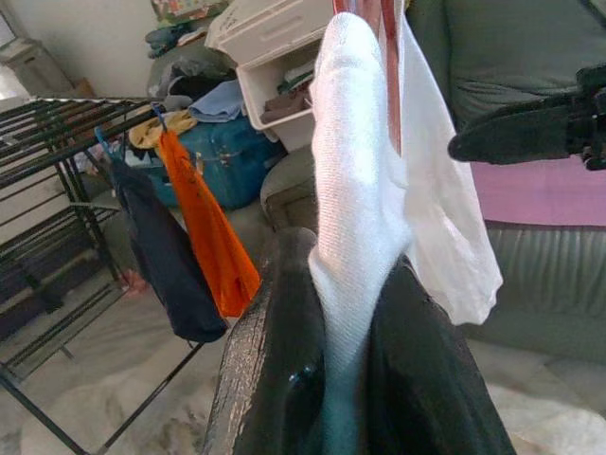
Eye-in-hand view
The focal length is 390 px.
what depth is the point at 273,49 at
Report lengths in millimetres.
=> about 1039 mm
Depth reading at the point at 527,378? Report lengths in millimetres.
=> about 914 mm
Judging from the image, how far is the point at 527,378 from the point at 248,91? Report lengths in millimetres.
=> about 1038 mm
What's the depth to the point at 234,52? Report lengths in millimetres.
=> about 1055 mm
Along the viewing direction, how far away is the point at 248,91? Report lengths in millimetres.
=> about 1078 mm
The point at 279,35 is how far from the camera? Report lengths in millimetres.
=> about 1006 mm
